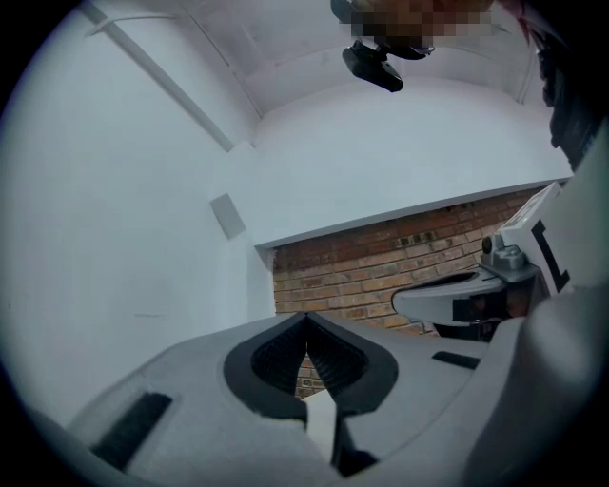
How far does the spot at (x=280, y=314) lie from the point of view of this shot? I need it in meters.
It's 0.737 meters away.
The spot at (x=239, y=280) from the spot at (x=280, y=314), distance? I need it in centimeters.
Around 29.4 centimeters.
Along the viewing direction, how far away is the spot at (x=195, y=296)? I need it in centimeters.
Somewhere near 50.8 centimeters.
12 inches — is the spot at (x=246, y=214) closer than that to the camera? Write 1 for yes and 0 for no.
0
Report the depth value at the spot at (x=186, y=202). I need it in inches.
21.7 inches, roughly.
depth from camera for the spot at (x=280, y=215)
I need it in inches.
Around 29.5 inches.
